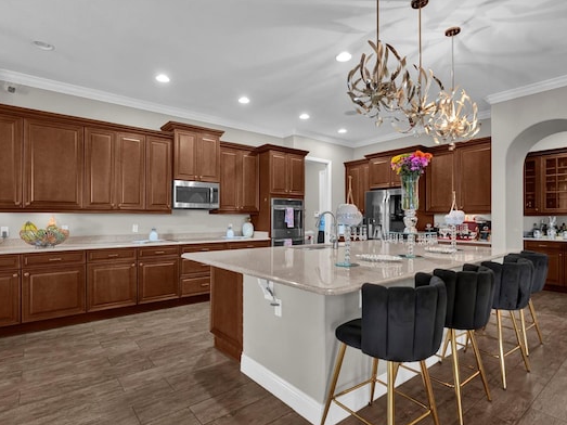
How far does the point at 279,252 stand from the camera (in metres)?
2.86

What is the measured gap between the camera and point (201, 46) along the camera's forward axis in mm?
3285

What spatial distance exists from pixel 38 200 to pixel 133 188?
43.8 inches

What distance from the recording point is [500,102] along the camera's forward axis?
4.77m

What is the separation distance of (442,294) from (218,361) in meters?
1.95

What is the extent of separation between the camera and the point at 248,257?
8.07ft

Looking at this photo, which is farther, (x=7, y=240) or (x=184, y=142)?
(x=184, y=142)

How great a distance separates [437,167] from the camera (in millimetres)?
6028

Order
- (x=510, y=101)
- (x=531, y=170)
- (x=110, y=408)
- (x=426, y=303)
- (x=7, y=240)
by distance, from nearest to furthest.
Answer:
(x=426, y=303), (x=110, y=408), (x=7, y=240), (x=510, y=101), (x=531, y=170)

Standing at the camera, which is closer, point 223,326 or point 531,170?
point 223,326

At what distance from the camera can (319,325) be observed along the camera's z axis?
1981 mm

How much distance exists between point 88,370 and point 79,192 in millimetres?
2318

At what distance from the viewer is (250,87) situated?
4360mm

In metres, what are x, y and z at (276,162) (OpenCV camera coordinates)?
(-0.13, -0.90, 5.80)

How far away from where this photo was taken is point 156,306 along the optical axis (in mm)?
4342

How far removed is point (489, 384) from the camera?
2507 mm

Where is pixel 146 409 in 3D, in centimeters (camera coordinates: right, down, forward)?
(-89, 128, 205)

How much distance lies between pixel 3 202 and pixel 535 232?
7.98 metres

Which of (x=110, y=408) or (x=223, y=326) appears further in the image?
(x=223, y=326)

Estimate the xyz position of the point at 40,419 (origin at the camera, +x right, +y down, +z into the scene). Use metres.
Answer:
(-1.51, 1.28, 1.92)

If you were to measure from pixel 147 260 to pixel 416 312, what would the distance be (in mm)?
3594

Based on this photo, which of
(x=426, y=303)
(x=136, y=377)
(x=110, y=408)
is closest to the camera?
(x=426, y=303)

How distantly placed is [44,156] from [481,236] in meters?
6.69
